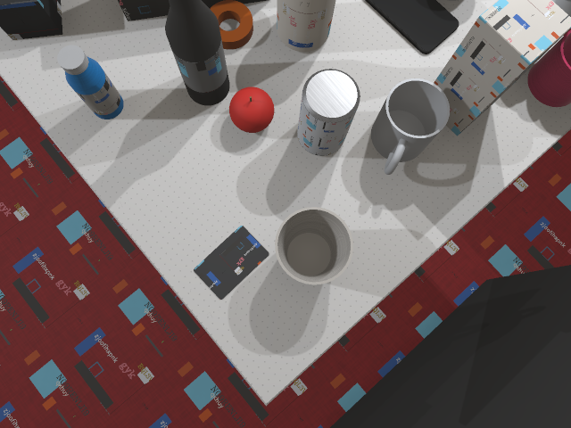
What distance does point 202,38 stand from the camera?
0.521 metres

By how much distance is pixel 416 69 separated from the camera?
0.685m

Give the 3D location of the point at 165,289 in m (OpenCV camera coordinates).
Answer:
(-0.375, 0.236, 1.503)

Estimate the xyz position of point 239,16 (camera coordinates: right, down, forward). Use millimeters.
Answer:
(-64, -277, 674)

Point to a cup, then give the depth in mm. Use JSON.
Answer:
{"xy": [314, 245], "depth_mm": 623}

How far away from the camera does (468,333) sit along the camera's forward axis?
121.9 centimetres

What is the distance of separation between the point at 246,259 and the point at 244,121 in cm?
17.8

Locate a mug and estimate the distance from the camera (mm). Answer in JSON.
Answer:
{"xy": [411, 116], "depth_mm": 665}

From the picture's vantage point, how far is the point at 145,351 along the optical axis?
57.56 inches

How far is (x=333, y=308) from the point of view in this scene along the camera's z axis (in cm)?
61.1

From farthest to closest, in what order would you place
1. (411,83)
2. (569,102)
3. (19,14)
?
(569,102) → (19,14) → (411,83)

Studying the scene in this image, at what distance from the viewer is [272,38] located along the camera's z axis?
2.261ft

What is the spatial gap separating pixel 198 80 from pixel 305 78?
161mm

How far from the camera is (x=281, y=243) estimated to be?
0.569m

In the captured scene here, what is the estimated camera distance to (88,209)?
155.0 cm

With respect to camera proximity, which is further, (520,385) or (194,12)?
(520,385)

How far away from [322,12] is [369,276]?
34.0 cm

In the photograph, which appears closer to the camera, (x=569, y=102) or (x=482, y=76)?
(x=482, y=76)

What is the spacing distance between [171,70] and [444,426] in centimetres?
77.3
